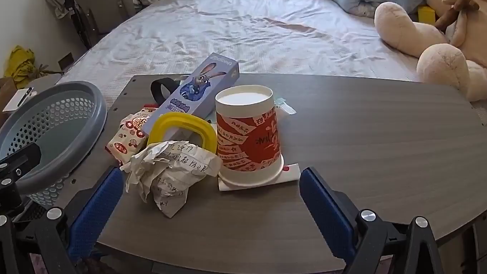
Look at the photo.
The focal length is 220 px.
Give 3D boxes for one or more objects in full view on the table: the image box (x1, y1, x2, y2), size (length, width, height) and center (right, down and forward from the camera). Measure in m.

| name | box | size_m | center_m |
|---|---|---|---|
| red white paper bucket | [216, 85, 283, 187] | [0.071, 0.059, 0.092] | [0.003, 0.005, 0.214] |
| crumpled paper | [121, 141, 222, 218] | [0.085, 0.036, 0.068] | [-0.062, 0.041, 0.199] |

